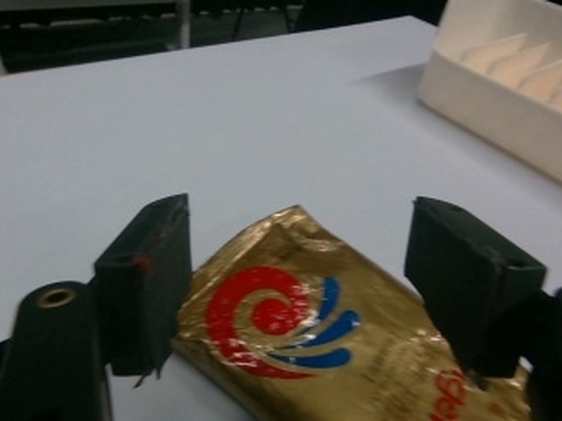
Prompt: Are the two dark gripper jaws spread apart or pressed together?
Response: Spread apart

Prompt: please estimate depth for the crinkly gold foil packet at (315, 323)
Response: 147 mm

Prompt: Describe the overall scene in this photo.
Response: A shiny gold packet with a red and blue swirl design lies on a white surface between two dark gripper jaws. A pale container with dividers stands at the upper right, and the background beyond the table is dark.

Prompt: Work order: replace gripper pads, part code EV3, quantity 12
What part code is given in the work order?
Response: EV3

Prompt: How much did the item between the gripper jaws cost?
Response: The photo doesn't show its price, so I can't tell.

